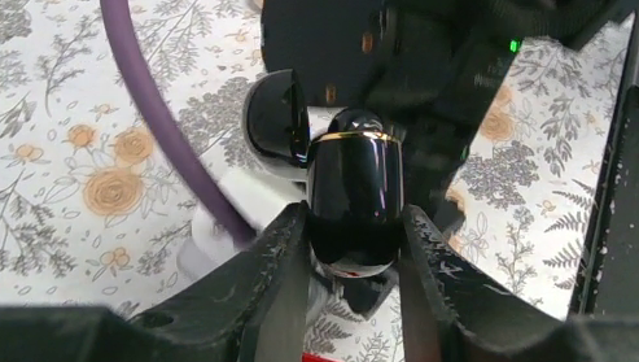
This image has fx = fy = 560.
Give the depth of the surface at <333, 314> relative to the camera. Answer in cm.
about 38.5 centimetres

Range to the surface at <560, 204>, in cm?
about 46.8 centimetres

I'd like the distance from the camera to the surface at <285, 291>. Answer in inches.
about 3.9 inches

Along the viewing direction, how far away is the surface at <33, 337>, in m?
about 0.035 metres

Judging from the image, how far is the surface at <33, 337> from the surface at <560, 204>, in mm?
about 488 millimetres

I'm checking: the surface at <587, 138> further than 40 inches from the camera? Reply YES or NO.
NO

